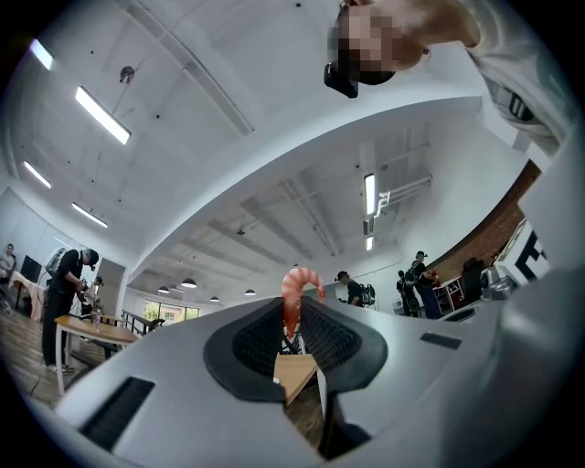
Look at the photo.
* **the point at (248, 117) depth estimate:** 1.74 m
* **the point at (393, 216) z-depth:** 4.09 m
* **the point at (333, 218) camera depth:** 4.21 m
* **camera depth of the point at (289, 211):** 3.88 m
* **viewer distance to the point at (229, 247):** 5.09 m
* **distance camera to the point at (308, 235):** 5.13 m
